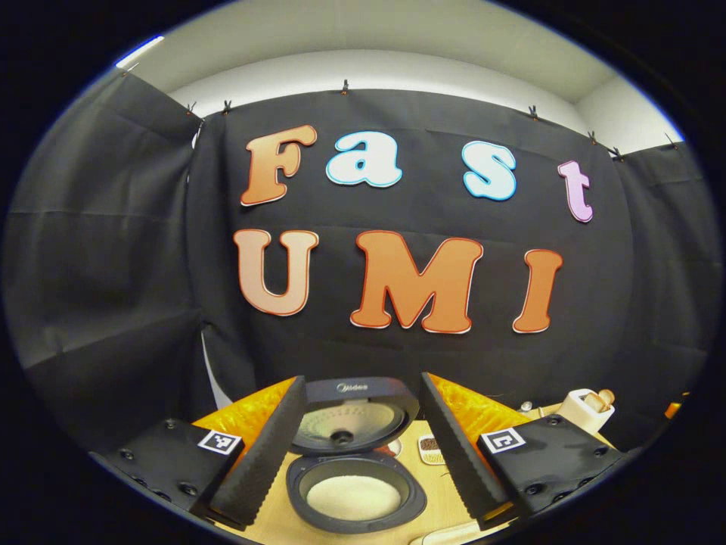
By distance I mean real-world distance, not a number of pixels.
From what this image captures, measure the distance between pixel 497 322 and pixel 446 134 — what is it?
0.71m

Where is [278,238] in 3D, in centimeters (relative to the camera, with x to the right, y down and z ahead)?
(-27.4, -12.5, 74.6)

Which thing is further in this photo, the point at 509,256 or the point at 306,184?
the point at 306,184

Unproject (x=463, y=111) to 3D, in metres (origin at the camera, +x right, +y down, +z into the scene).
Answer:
(0.363, -0.659, 0.631)

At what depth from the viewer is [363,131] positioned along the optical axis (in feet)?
2.25

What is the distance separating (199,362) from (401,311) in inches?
34.42

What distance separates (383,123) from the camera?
0.67m

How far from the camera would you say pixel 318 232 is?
71.8 centimetres

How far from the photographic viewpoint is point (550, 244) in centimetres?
62.0

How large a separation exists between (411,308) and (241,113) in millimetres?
1139

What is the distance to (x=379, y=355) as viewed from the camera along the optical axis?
0.71 metres

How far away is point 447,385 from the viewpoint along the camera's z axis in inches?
4.86

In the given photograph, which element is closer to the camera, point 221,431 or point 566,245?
point 221,431

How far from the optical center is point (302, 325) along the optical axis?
75.8 centimetres

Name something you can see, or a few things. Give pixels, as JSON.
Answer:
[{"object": "rice cooker", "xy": [352, 492]}, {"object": "white toaster", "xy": [584, 406]}, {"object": "wooden table", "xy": [442, 493]}]

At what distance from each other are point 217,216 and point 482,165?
38.99 inches

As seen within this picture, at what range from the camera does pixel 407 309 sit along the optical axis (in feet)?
2.24
